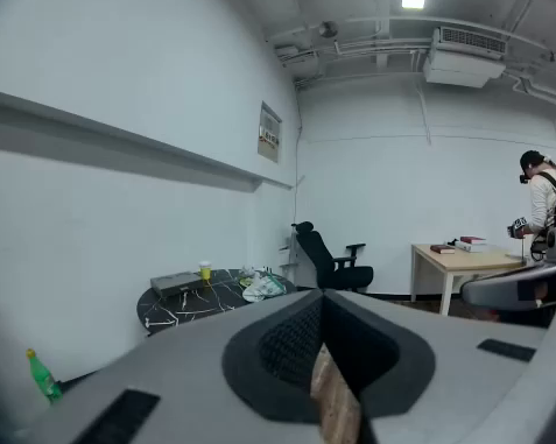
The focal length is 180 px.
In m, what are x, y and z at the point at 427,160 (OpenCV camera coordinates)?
(1.799, -0.746, 1.576)

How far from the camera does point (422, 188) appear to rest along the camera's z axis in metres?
1.63

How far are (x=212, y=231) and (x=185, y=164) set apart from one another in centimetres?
52.8

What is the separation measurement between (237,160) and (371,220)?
1646 mm

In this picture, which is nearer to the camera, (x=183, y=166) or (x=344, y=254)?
(x=183, y=166)

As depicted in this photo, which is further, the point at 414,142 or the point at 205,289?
the point at 414,142

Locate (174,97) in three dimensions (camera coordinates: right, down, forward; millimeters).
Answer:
(-617, -668, 815)

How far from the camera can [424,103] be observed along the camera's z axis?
1.47 metres

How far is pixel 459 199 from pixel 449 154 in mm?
603

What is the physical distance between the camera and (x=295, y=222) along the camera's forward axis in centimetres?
240.4

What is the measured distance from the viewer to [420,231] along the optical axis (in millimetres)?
1676

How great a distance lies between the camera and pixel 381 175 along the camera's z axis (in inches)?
72.92

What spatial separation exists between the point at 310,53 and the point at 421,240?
8.856 ft

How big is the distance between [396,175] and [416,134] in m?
0.63

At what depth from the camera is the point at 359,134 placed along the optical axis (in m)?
1.94

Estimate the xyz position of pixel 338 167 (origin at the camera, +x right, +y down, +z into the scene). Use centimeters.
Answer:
(76.6, -70.9, 209.2)

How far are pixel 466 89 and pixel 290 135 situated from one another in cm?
269.6

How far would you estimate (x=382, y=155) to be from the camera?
71.97 inches

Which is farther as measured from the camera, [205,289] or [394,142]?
[394,142]

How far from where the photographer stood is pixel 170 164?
103.7 cm

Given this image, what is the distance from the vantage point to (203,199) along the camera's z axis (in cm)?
129.3
